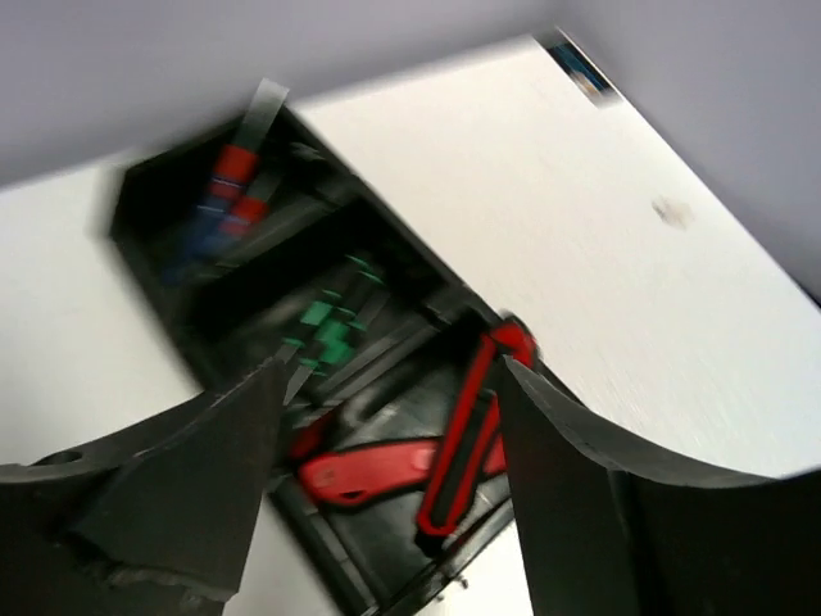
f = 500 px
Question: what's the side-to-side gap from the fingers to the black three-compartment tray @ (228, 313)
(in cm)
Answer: Should be 12.4 cm left.

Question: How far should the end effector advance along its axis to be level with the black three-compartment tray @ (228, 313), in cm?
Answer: Around 14.3 cm to go.

